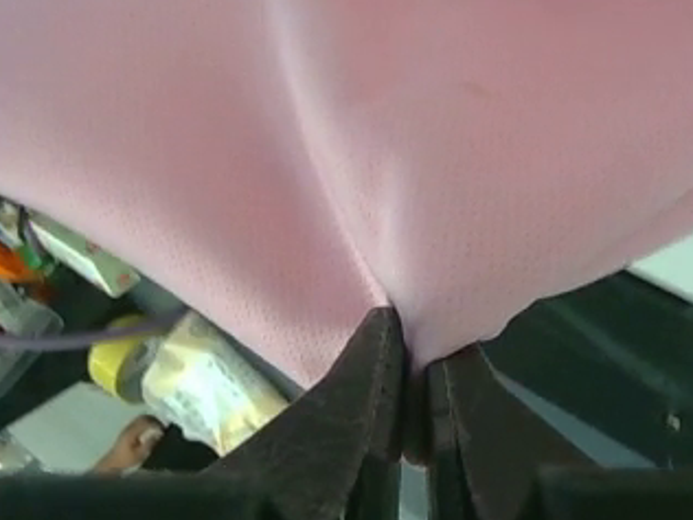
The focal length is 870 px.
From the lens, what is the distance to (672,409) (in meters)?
0.386

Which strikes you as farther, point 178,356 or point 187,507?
point 178,356

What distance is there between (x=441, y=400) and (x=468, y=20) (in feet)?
0.353

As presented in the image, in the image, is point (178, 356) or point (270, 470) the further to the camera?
point (178, 356)

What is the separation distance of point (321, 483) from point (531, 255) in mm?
74

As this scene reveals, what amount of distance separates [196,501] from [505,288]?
10.5cm

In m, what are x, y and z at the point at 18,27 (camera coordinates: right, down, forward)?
(-0.076, -0.054, 0.205)

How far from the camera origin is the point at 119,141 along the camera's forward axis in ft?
0.617

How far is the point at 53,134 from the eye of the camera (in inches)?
7.62

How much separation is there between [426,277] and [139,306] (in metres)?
0.793

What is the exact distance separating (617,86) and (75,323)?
83.2 cm

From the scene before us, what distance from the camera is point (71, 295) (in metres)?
0.929

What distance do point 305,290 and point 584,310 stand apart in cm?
24.9

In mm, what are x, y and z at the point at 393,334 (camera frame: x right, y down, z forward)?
(7, 11, 129)

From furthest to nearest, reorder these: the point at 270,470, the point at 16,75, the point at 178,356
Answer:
the point at 178,356, the point at 16,75, the point at 270,470

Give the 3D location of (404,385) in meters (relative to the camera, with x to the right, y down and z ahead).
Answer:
(0.009, 0.018, 0.124)

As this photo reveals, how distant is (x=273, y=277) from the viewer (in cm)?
16.3

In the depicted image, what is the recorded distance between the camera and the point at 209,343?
0.776 metres

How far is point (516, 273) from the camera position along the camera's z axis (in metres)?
0.137

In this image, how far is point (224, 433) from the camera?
78.4 cm

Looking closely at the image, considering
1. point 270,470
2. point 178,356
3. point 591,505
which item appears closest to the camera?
point 591,505

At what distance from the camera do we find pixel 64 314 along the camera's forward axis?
92.7cm

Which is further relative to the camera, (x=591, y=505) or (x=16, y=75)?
(x=16, y=75)
